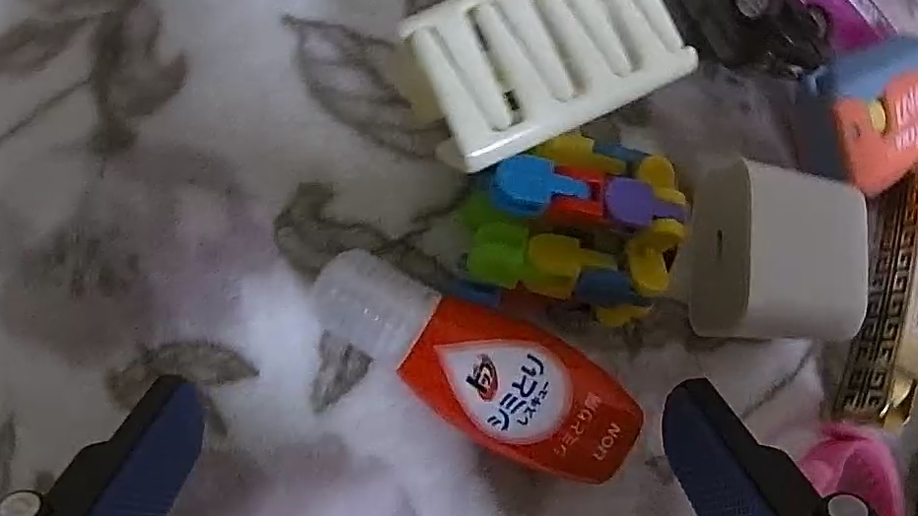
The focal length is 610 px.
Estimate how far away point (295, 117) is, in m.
0.14
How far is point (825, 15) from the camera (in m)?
0.13
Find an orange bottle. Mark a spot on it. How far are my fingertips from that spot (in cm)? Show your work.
Where the fingertips would meet: at (426, 366), depth ≈ 13.1 cm
Orange bottle: at (502, 379), depth ≈ 11.5 cm
Forward = object depth - fingertip depth = 11.5 - 13.1 = -1.6 cm
Right of the fingertips ≈ 1.5 cm
Down from the fingertips ≈ -0.1 cm
Total distance = √(forward² + right² + down²) = √((-1.6)² + 1.5² + (-0.1)²) = 2.2 cm
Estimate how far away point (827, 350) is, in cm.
14.4
